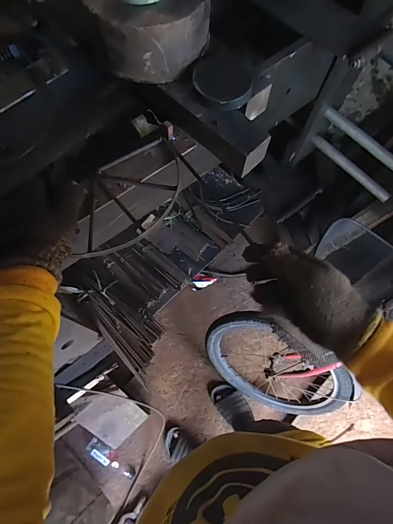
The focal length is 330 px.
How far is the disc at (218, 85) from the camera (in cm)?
44.5
